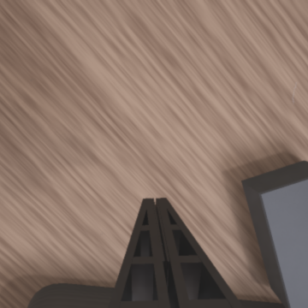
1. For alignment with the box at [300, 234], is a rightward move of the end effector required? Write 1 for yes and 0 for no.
1
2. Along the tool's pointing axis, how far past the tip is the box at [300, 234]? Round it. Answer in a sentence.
The fingertips would draw even with the box at [300, 234] after a forward move of 0.03 m.
